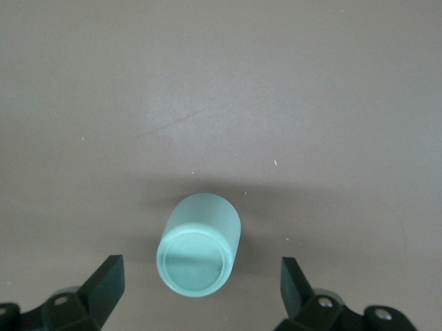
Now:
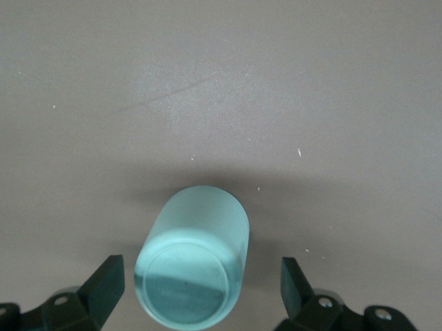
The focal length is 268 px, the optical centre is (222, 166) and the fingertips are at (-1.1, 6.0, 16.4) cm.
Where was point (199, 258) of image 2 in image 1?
[203, 243]
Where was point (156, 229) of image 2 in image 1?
[170, 224]
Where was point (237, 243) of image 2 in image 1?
[230, 234]
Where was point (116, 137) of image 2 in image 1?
[132, 159]
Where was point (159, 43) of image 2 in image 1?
[162, 86]
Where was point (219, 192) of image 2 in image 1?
[216, 197]
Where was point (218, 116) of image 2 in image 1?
[211, 138]
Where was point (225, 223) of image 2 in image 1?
[221, 220]
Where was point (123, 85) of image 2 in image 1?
[136, 119]
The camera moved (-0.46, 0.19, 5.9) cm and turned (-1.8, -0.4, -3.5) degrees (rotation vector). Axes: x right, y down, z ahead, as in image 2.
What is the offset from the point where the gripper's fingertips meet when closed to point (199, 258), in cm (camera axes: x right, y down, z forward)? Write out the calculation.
In image 1: (203, 243)
Lens distortion: small
With the camera's turn undone = (203, 243) rotated by (1.8, 0.4, 3.5) degrees = (201, 233)
Disparity in y = 233 − 258 = -25 px
Pixels from centre = 233 − 166 = 67 px
Depth = (focal length × move down − pixels from centre × move ahead) / disparity = (268 × 0.19 − 67 × 5.9) / (-25) = (50.92 − 395.3) / (-25) = -344.38 / (-25) = 13.8 cm
Right of the camera = (x − centre x) × depth / focal length = (199 − 222) × 13.8 / 268 = -1.2 cm
Down from the camera = (y − centre y) × depth / focal length = (258 − 166) × 13.8 / 268 = 4.7 cm
From the fingertips = (right, down, depth) − fingertips = (-1.2, 4.7, 13.8) − (-1.1, 6.0, 16.4) = (-0.1, -1.3, -2.6) cm
Between the fingers? maybe
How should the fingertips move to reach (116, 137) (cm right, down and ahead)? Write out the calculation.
In image 1: (132, 159)
Lens distortion: small
With the camera's turn undone = (132, 159) rotated by (1.8, 0.4, 3.5) degrees = (135, 145)
Disparity in x = 135 − 116 = 19 px
Pixels from centre = 135 − 222 = -87 px
Depth = (focal length × move right − pixels from centre × move ahead) / disparity = (268 × (-0.46) − (-87) × 5.9) / 19 = (-123.28 − (-513.3)) / 19 = 390.02 / 19 = 20.5 cm
Right of the camera = (x − centre x) × depth / focal length = (116 − 222) × 20.5 / 268 = -8.1 cm
Down from the camera = (y − centre y) × depth / focal length = (137 − 166) × 20.5 / 268 = -2.2 cm
From the fingertips = (right, down, depth) − fingertips = (-8.1, -2.2, 20.5) − (-1.1, 6.0, 16.4) = (-7.0, -8.2, 4.1) cm
Between the fingers? no
